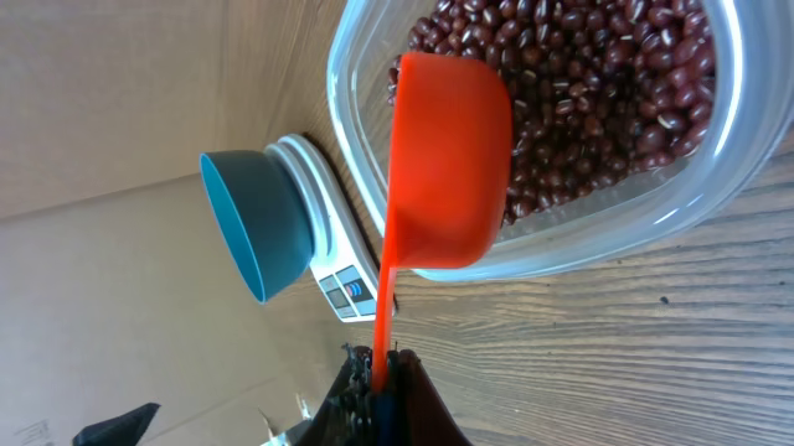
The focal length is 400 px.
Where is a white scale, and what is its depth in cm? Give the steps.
Location: (343, 266)
Edge pixels: (284, 138), (367, 320)
Size in pixels = sqrt((367 - 284)**2 + (320 - 138)**2) = 200 px
Physical size ~ 21.3 cm
Distance from the camera = focal length * physical size / size in pixels = 400 * 21.3 / 200 = 42.6 cm
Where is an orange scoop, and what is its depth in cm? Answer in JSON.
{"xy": [431, 175], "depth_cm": 10.0}
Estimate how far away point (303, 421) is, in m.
1.157
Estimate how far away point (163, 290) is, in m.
1.026
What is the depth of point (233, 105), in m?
0.672
